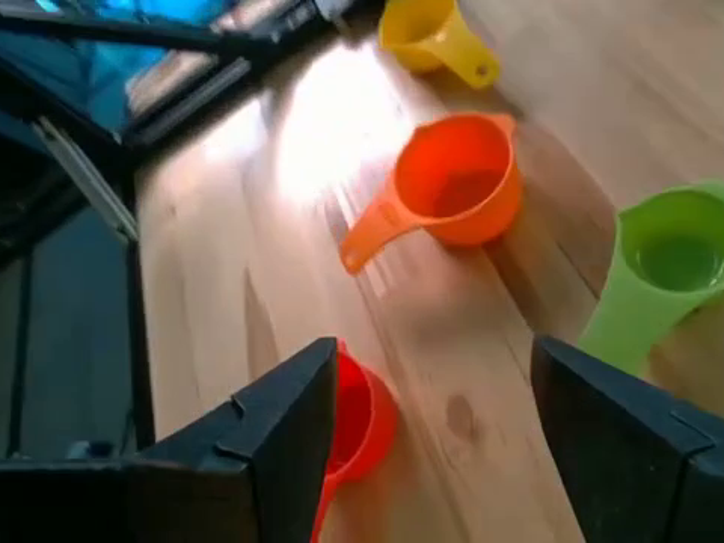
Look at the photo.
**lateral offset of the green measuring cup at column 684, row 233 from the gripper fingers (millimetres)? Positive means right.**
161

**How far is the yellow cup at column 430, row 50 from where the fingertips are (millimetres)?**
352

**remaining fingertip advance to the green measuring cup at column 684, row 233 (millimetres)?**
183

